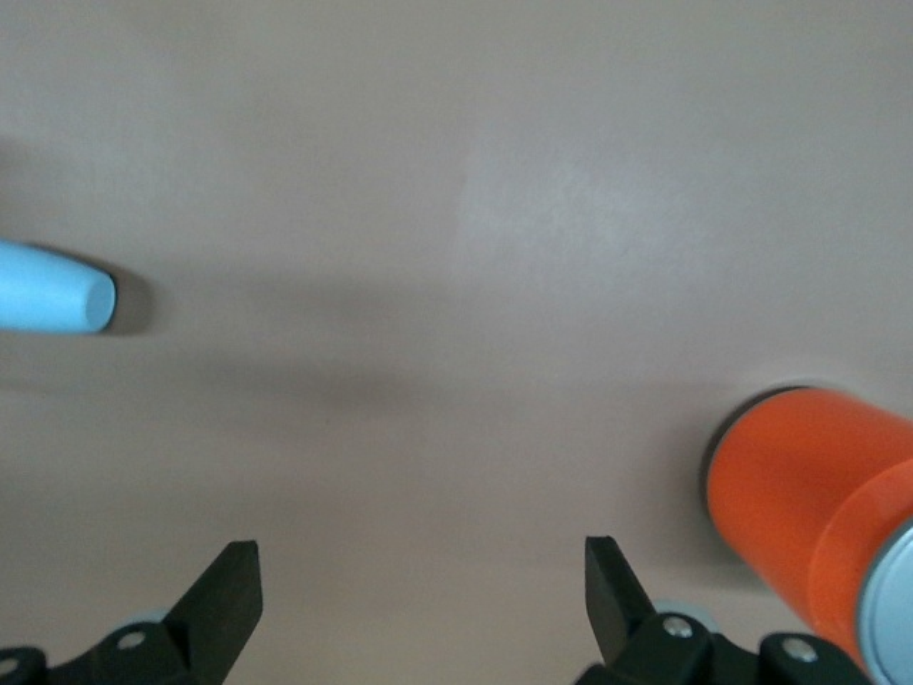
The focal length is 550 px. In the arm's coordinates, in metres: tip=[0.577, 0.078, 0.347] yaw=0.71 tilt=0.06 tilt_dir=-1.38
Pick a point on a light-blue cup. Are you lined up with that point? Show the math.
Light-blue cup: pixel (52, 293)
Going straight down, the gripper lands at: (455, 348)
Error right in the picture: about -0.321 m
Error up in the picture: about 0.059 m
Picture right, in the arm's axes = (cos(yaw), sin(yaw)) = (cos(0.71), sin(0.71)) = (0.758, 0.652)
Picture up, in the arm's axes = (-sin(yaw), cos(yaw)) = (-0.652, 0.758)
Move = error right * picture right + error up * picture up = -0.321 * (0.758, 0.652) + 0.059 * (-0.652, 0.758) = (-0.282, -0.165) m
Target = tip + move = (0.577, 0.078) + (-0.282, -0.165) = (0.295, -0.087) m
Length of the move = sqrt((-0.282)^2 + (-0.165)^2) = 0.327 m
Lined up (within 0.02 m)? 0.327 >= 0.02, so no
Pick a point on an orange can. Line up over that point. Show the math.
Orange can: pixel (809, 464)
Going straight down, the gripper lands at: (455, 348)
Error right in the picture: about 0.264 m
Error up in the picture: about -0.072 m
Picture right, in the arm's axes = (cos(yaw), sin(yaw)) = (cos(0.71), sin(0.71)) = (0.758, 0.652)
Picture up, in the arm's axes = (-sin(yaw), cos(yaw)) = (-0.652, 0.758)
Move = error right * picture right + error up * picture up = 0.264 * (0.758, 0.652) + (-0.072) * (-0.652, 0.758) = (0.247, 0.118) m
Target = tip + move = (0.577, 0.078) + (0.247, 0.118) = (0.824, 0.196) m
Length of the move = sqrt(0.247^2 + 0.118^2) = 0.274 m
Lined up already (within 0.02 m)? 0.274 >= 0.02, so no
